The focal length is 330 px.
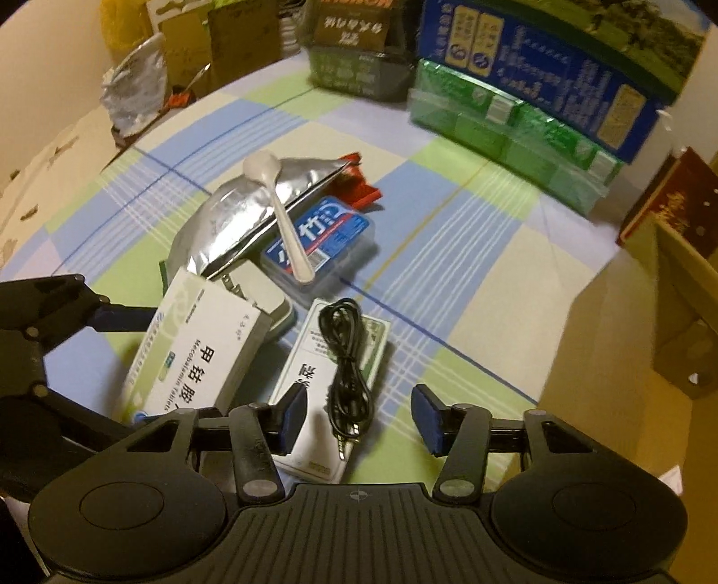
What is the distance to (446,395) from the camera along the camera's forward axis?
0.231 meters

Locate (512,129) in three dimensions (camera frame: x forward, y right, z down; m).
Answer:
(0.313, 0.176, -0.206)

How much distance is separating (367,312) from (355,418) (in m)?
0.097

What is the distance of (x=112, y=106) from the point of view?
2.397ft

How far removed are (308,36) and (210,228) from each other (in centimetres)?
34.0

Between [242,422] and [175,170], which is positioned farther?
[175,170]

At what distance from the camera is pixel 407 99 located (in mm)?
418

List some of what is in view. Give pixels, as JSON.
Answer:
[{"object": "coiled black audio cable", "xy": [346, 360]}, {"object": "green-white carton", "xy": [310, 431]}]

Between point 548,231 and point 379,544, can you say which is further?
point 548,231

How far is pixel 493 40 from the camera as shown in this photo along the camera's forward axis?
0.812 feet

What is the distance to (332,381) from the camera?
196 mm

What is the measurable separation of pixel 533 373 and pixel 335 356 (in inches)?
6.26

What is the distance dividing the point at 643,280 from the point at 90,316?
1.080 ft

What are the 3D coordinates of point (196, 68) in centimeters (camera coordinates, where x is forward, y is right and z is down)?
(82.8, -55.0, -82.7)

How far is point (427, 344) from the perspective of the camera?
0.821 feet

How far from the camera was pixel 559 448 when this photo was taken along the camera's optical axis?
71 millimetres

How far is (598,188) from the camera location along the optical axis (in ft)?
0.951

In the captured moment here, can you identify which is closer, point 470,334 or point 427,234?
point 470,334
